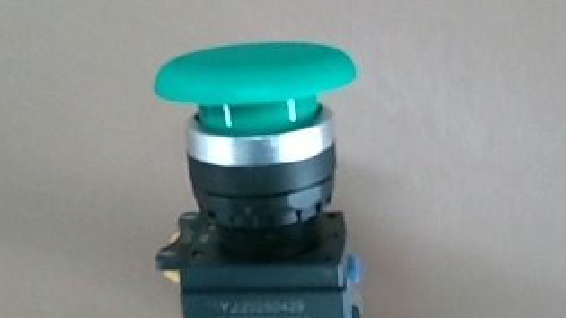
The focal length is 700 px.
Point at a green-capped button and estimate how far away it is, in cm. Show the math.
Position in the image: (257, 88)
Edges: (155, 88), (336, 88)
Size in pixels = 336 - 155 = 181 px
Physical size ≈ 3.3 cm
Depth = focal length * physical size / size in pixels = 700 * 3.3 / 181 = 12.8 cm
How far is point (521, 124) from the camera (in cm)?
28.5
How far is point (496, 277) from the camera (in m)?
0.283
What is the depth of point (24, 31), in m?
0.302
